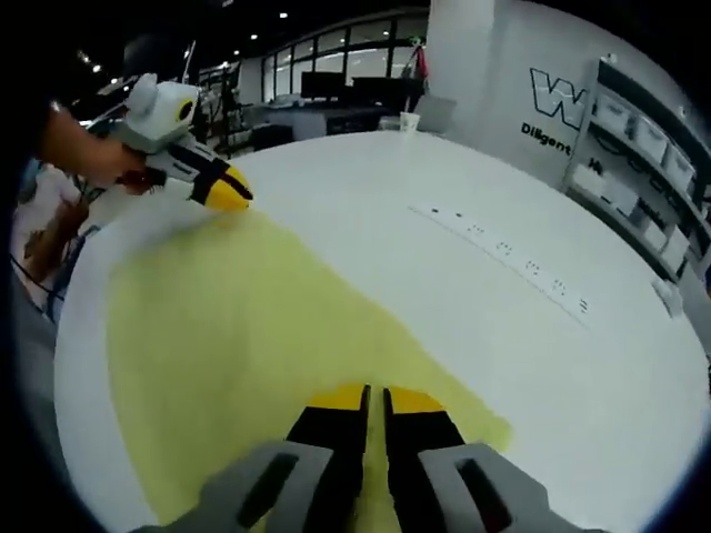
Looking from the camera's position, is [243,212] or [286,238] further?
[243,212]

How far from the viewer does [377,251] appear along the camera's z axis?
0.738 feet

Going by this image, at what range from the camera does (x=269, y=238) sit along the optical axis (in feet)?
0.736

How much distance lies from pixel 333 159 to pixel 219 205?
0.297 metres

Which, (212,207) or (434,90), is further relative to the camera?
(434,90)

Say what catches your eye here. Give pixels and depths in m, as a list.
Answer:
- garment [233,323]: 0.148 m

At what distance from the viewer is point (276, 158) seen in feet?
1.449

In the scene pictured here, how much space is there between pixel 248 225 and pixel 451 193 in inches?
11.95

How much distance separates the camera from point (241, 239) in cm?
22.0

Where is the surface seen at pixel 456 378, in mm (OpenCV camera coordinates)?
(57, 66, 137)

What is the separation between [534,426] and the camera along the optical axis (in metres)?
0.107

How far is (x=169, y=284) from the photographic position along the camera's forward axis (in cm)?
16.6

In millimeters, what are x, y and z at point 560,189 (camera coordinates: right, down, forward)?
(1787, -824, 1531)

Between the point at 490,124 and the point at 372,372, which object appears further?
the point at 490,124

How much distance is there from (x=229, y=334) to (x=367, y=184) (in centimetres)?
28.6

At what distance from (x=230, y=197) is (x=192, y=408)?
196mm

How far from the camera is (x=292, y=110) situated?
1.782 meters

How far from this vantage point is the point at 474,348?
0.155m
